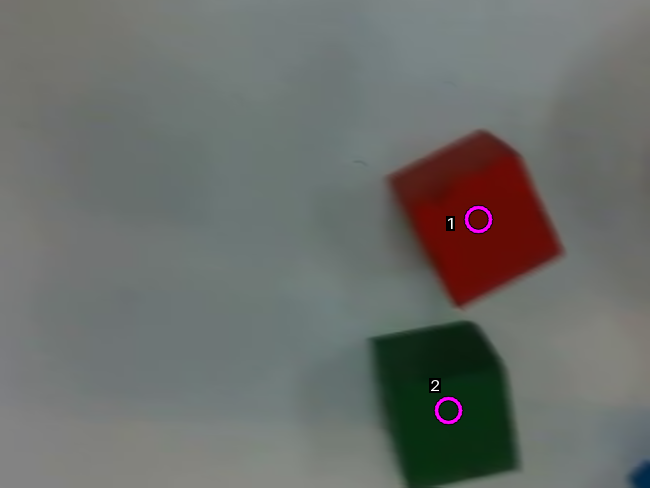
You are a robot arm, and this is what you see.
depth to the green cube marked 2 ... 36.9 cm
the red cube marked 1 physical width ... 5.0 cm
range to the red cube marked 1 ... 34.9 cm
